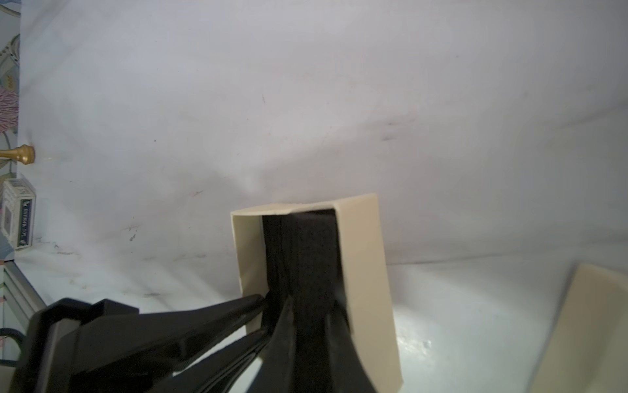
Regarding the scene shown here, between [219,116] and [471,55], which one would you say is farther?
[219,116]

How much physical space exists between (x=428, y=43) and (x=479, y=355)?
0.502 ft

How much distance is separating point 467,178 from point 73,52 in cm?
44.5

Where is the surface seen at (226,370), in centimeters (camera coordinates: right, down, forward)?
(-3.9, 8.2, 10.6)

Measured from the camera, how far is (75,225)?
298mm

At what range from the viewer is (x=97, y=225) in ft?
0.892

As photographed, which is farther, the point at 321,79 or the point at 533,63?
the point at 321,79

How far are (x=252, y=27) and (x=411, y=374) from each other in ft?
0.776

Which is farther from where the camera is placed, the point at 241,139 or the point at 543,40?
the point at 241,139

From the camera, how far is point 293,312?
0.082 metres

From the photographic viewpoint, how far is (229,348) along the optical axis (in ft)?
0.351

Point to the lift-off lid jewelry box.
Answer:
(367, 272)

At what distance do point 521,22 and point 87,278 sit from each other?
47.0 centimetres

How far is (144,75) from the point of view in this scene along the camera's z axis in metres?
0.219

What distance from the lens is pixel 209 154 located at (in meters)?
0.186

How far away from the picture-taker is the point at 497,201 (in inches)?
4.19

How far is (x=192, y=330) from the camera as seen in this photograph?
105 mm

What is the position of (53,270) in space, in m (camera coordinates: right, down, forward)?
(-0.389, 0.118, 0.336)
